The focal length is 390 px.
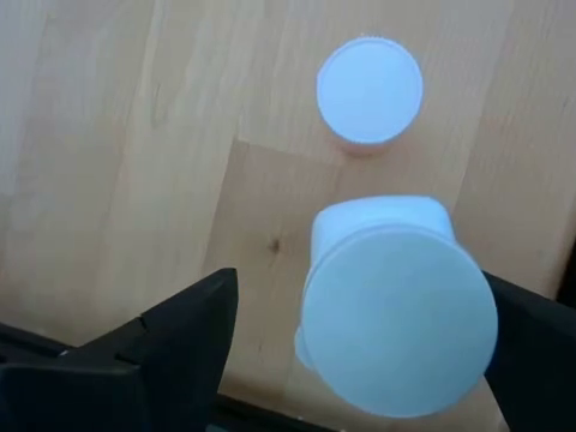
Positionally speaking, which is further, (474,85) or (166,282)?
(166,282)

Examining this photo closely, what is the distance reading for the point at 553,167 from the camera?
0.480 ft

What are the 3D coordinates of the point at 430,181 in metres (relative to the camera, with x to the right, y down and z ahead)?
(0.057, -0.014, 0.154)

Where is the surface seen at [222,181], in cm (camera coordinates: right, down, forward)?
(-2.7, -1.4, 16.6)

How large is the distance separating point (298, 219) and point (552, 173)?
0.102 metres

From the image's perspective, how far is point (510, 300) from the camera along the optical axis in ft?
0.254

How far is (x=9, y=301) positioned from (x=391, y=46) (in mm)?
197

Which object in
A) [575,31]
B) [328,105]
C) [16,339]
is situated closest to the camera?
[328,105]

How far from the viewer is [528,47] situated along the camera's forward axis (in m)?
0.145

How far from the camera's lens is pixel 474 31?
0.147 meters

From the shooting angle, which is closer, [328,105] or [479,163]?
[328,105]

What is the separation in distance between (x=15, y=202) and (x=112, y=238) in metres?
0.049

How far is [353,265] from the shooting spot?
0.242ft

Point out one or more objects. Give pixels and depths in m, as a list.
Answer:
- large white-capped bottle [394,318]: 0.073 m
- tiny bottle [369,89]: 0.095 m

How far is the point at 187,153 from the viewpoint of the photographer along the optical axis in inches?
6.58

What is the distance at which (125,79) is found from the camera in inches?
6.67

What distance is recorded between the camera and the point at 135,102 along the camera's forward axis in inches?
6.67

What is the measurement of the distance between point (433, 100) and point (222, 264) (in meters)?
0.110
